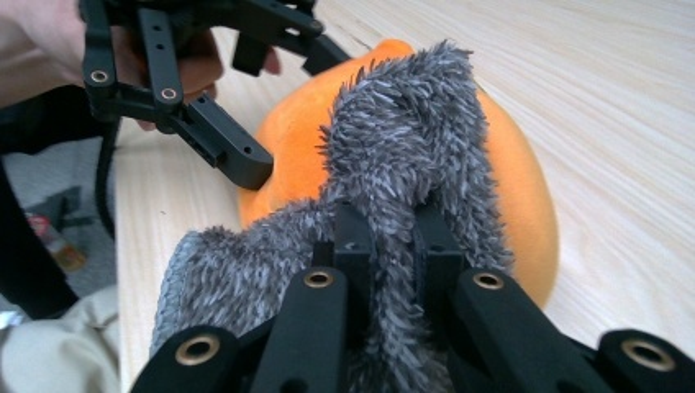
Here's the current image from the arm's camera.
Q1. Give me the direct distance from the grey fuzzy cloth seen at [410, 138] to the spot at [600, 318]. I need it in centimetres. Digits only.
A1. 15.0

Q2. Between the spot at [451, 166] and the spot at [61, 185], what's the distance, in centimetres? Digits only.
A2. 167.4

Q3. Depth difference? the spot at [109, 141] vs. the grey fuzzy cloth seen at [410, 138]. I need it in centimetres. Digits only.
A3. 20.6

Q4. From this vantage point, how far off is the spot at [61, 185], in centimetres? Digits only.
A4. 134.2

Q5. please estimate depth for the spot at [628, 97]
I need it in centimetres. Digits only.
A5. 27.8

Q6. Looking at this photo, is the spot at [600, 318] or the spot at [513, 310] farther from where the picture was taken?
A6. spot at [600, 318]

Q7. I need to know which is nearer the camera, the spot at [600, 328] or the spot at [451, 166].
A7. spot at [451, 166]

Q8. How far do you reckon the spot at [513, 310] is from the spot at [109, 141], in centimetres? Digits only.
A8. 33.3

